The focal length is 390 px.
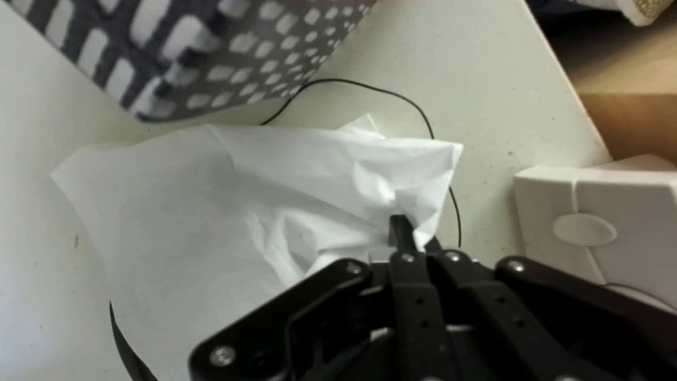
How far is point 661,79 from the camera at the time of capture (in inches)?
7.73

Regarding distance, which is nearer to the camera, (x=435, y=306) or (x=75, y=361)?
(x=435, y=306)

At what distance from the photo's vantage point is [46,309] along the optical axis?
0.257 meters

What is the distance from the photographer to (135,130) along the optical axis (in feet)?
0.705

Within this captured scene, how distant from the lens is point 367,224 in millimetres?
173

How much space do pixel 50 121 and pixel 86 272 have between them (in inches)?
3.71

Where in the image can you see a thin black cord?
[380,90]

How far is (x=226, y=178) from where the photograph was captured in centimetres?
20.7

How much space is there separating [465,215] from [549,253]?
0.045 meters

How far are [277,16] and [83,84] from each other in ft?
0.597

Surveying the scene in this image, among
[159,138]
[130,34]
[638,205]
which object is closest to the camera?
[130,34]

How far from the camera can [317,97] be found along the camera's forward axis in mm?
200

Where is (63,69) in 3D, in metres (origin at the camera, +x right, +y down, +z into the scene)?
(-0.150, -0.067, 0.210)

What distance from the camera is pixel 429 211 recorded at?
6.07 inches

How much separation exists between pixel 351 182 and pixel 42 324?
0.797 feet

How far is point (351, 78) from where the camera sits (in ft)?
0.643

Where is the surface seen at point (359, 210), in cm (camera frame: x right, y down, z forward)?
(0.8, 0.8, 17.2)

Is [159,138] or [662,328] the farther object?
[159,138]
